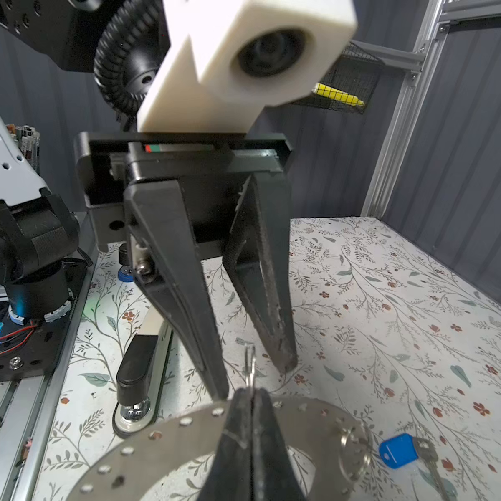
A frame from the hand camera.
Question: How far from the camera would you say the blue tag seen at column 396, row 449 is?
Answer: It's about 0.285 metres away.

Question: Camera frame question: should the TCP go up or down to point at the blue tag seen at column 396, row 449?
Answer: Should be down.

Question: By how much, and which way, is the blue tag seen at column 396, row 449 off to the side of the gripper?
Answer: 0.149 metres to the right, roughly.

